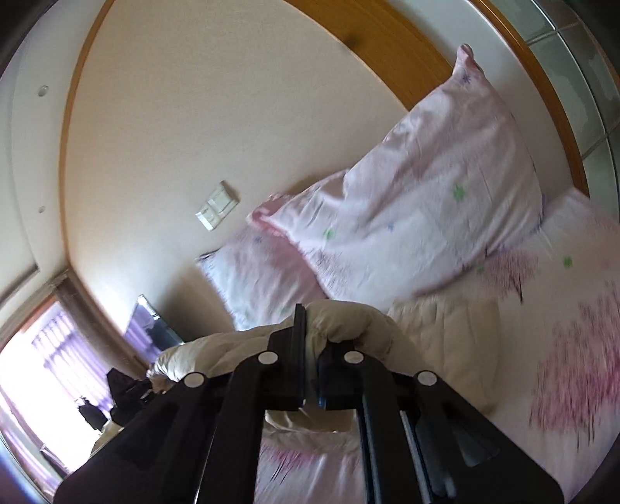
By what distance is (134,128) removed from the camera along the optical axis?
645mm

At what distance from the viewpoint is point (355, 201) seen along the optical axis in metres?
0.412

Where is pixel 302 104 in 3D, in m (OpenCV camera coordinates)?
(-0.012, -0.370, 0.503)

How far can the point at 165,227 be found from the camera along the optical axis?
824mm

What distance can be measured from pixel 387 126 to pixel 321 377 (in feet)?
1.837

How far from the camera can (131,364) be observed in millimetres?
2215

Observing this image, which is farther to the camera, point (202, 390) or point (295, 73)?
point (295, 73)

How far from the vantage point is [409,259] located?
0.426 meters

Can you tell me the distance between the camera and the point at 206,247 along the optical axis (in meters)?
0.809

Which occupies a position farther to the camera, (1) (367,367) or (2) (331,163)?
(2) (331,163)

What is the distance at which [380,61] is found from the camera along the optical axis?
40.2 centimetres

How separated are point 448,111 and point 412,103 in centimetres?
13.4

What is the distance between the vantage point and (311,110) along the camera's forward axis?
1.661ft

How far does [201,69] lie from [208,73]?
0.113 ft

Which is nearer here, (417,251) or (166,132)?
(417,251)

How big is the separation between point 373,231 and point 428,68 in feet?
1.410

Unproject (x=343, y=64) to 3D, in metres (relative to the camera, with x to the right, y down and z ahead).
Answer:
(0.085, -0.453, 0.429)
